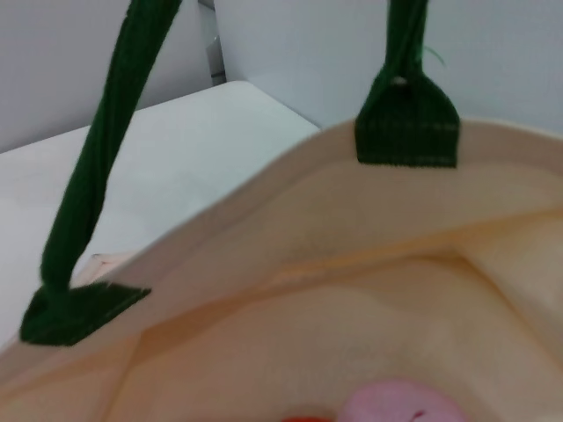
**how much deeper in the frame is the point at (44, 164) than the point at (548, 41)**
29.8 centimeters.

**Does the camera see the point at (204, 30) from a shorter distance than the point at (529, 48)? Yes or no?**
No.

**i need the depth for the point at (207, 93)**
77.5 centimeters.

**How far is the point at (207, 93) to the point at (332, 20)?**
27.7 centimeters.

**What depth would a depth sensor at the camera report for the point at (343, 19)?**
53.7 centimeters.

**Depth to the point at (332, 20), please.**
55.3 centimeters.

